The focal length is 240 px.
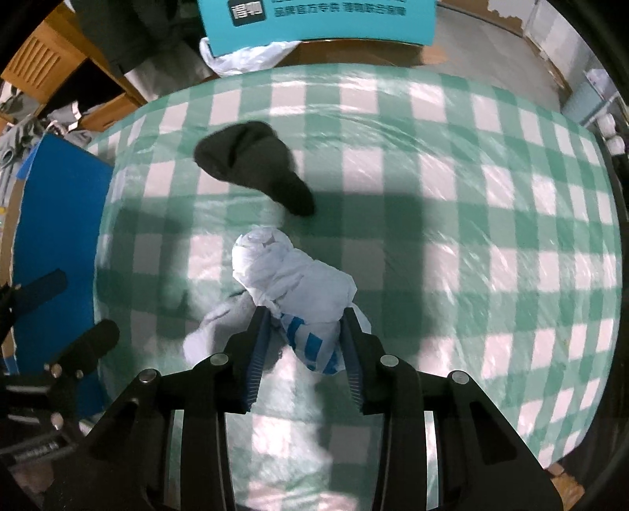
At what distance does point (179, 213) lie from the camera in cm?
18.5

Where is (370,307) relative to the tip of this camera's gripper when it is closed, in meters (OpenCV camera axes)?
(0.044, 0.001, 0.031)

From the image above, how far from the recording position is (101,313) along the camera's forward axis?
178 millimetres

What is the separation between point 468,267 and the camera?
151mm

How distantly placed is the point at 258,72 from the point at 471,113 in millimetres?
197

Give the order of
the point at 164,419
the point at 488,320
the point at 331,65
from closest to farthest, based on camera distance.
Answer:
1. the point at 164,419
2. the point at 488,320
3. the point at 331,65

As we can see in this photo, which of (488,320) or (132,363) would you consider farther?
(132,363)

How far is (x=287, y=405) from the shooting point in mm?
155

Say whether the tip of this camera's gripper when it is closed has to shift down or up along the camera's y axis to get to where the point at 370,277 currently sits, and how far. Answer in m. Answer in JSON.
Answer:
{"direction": "up", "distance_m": 0.021}

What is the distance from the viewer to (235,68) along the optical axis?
0.943ft

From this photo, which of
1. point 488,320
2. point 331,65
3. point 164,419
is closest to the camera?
point 164,419

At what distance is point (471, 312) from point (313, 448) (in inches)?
6.21

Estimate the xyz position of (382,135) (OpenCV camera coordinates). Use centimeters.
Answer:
(6.1, -9.3, 16.7)

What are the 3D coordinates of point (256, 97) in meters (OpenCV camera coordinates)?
(-0.043, -0.140, 0.182)

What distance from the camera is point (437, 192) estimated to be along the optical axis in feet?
0.52

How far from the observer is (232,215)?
0.18 meters

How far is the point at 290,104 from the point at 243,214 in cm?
10.3

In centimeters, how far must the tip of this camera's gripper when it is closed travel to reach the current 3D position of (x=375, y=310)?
5.7

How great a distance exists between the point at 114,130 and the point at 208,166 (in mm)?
223

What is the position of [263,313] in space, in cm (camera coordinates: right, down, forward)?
(-1.9, 2.7, 10.6)

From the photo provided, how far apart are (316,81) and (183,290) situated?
208 mm

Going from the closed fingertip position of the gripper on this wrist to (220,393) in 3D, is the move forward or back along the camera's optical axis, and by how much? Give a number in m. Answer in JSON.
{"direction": "back", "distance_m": 0.066}

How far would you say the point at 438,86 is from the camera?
149 mm

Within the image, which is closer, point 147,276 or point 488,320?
point 488,320

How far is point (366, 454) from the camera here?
134 millimetres

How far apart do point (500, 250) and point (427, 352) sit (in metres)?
0.10

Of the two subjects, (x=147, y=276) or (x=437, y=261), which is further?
(x=147, y=276)
